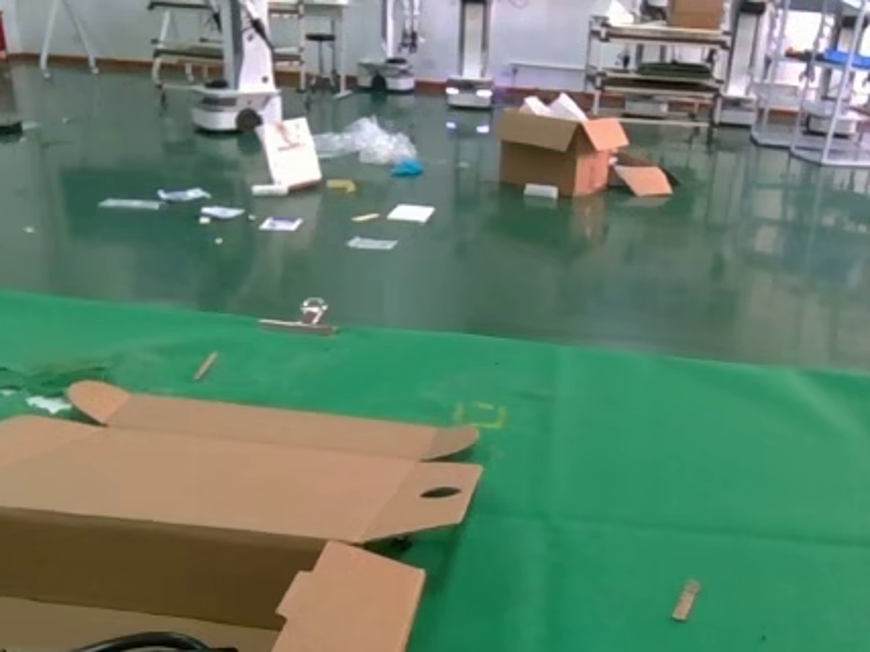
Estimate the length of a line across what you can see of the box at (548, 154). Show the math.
Physical span ≈ 57.0 cm
Edge pixels: (502, 151), (610, 159)
Span in pixels = √((610 - 502)² + (159 - 151)²) = 108 px
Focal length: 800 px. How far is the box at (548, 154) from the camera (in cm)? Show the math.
Depth = focal length · physical span / span in pixels = 800 · 57.0 / 108 = 422.2 cm
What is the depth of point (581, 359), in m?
0.735
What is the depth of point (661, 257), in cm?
343.1
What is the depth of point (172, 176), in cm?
399.7
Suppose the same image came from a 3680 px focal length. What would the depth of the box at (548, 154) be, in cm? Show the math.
Depth = focal length · physical span / span in pixels = 3680 · 57.0 / 108 = 1942.2 cm
